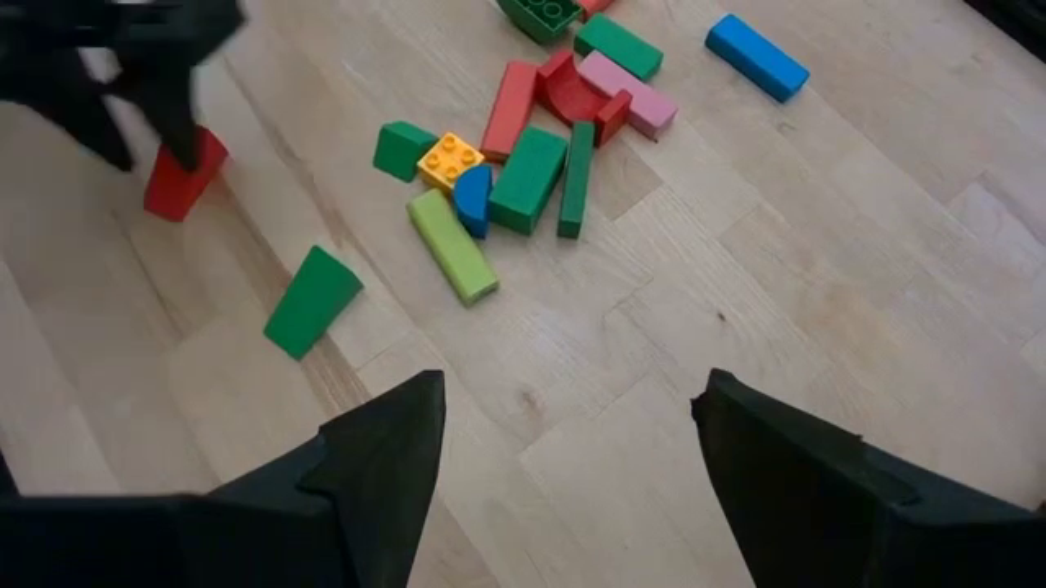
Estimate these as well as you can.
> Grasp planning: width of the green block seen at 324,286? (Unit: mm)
Roughly 32 millimetres.
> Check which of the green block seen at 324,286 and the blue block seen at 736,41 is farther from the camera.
The blue block is more distant.
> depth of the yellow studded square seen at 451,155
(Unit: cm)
Its depth is about 34.3 centimetres.
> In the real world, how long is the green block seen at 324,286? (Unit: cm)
6.2 centimetres, roughly.
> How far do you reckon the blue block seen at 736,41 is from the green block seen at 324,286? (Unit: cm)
Looks like 33.4 centimetres.
